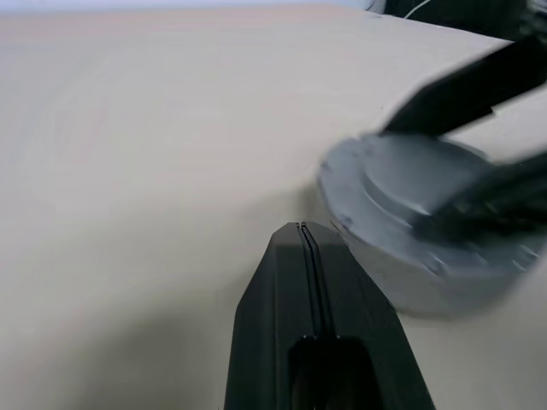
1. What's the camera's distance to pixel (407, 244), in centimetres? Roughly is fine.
12cm
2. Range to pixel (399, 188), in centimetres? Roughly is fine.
13cm
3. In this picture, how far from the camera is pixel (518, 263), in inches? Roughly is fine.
5in
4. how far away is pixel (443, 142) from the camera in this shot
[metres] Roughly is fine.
0.17m
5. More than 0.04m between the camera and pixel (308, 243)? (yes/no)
Yes
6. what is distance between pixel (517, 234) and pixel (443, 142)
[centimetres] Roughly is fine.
7cm
